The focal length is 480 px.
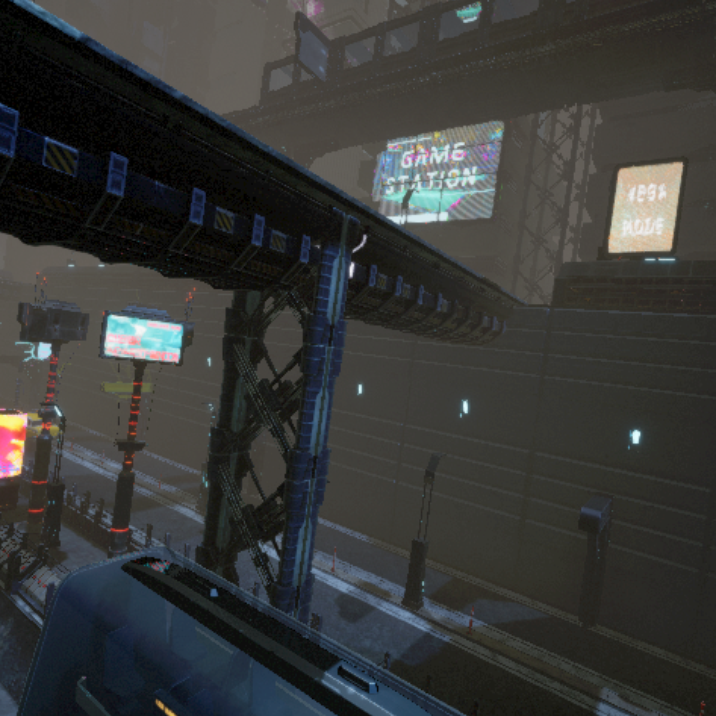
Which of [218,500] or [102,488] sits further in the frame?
[102,488]

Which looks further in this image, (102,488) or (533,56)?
(102,488)

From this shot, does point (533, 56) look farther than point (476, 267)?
No

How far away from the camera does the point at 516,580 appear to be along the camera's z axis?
816 inches

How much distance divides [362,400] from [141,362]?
12.2m

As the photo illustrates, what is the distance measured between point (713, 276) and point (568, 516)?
33.9 feet

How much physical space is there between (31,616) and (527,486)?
60.3 feet

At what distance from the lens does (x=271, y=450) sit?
2835 cm

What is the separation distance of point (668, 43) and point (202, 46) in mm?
62294

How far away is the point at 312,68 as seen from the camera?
27286mm

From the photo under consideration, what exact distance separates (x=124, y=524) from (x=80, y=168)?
13686 millimetres

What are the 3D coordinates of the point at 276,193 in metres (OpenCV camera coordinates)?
(-1.49, -2.97, 8.66)

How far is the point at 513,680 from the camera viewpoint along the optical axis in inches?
575

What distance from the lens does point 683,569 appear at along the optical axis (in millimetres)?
17601

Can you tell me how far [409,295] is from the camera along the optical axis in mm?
13800

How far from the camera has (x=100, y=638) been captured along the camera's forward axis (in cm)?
836

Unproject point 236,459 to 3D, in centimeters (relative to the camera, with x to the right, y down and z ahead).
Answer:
(-317, 263, 1236)

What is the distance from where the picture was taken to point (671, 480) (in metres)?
18.1

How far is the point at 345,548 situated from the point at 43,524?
12698 mm

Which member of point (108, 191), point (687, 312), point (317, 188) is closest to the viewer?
point (108, 191)

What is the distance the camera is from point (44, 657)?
7570 mm

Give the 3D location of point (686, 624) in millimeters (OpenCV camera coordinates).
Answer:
(11429, 9333, 17630)

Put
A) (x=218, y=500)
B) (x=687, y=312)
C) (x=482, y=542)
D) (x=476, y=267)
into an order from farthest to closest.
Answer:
(x=476, y=267)
(x=482, y=542)
(x=687, y=312)
(x=218, y=500)
